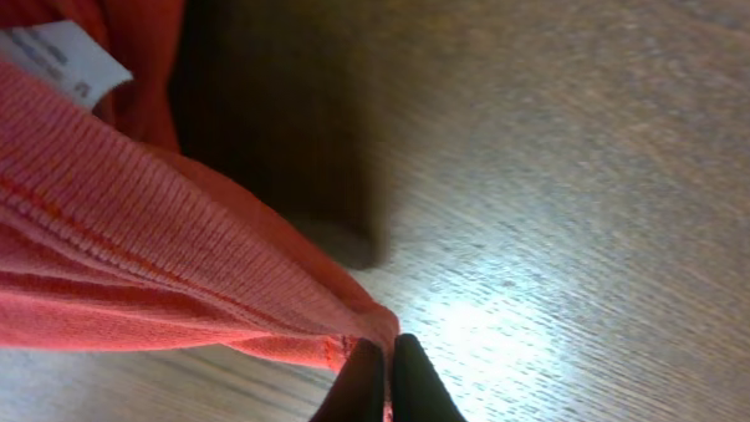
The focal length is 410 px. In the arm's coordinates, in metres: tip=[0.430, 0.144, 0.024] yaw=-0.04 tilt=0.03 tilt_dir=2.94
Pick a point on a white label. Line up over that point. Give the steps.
White label: pixel (55, 51)
Spot straight below the gripper: (390, 275)
Offset right in the picture ≈ -0.074 m
Offset up in the picture ≈ 0.065 m
Picture right, in the arm's axes = (cos(yaw), sin(yaw)) = (cos(-0.04), sin(-0.04)) = (0.999, -0.040)
Picture up, in the arm's axes = (-sin(yaw), cos(yaw)) = (0.040, 0.999)
Move = offset right × picture right + offset up × picture up = -0.074 × (0.999, -0.040) + 0.065 × (0.040, 0.999) = (-0.071, 0.068) m
Goal = tip + move = (0.430, 0.144) + (-0.071, 0.068) = (0.359, 0.212) m
Length of the move = √((-0.071)² + 0.068²) = 0.098 m
Lined up to begin with (within 0.02 m)? 0.098 ≥ 0.02, so no
